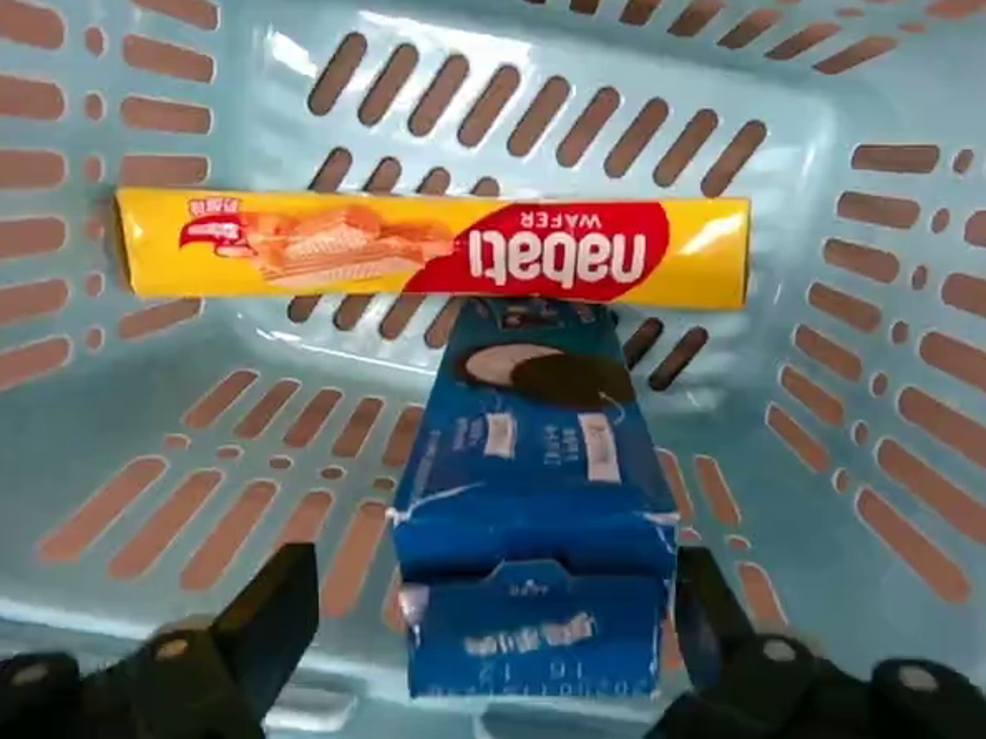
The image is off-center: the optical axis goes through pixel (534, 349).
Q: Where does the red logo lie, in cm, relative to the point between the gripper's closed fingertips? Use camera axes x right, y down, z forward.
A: (1.5, -7.9, 4.0)
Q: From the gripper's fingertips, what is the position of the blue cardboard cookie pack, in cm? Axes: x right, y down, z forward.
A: (0.9, -1.4, -2.2)
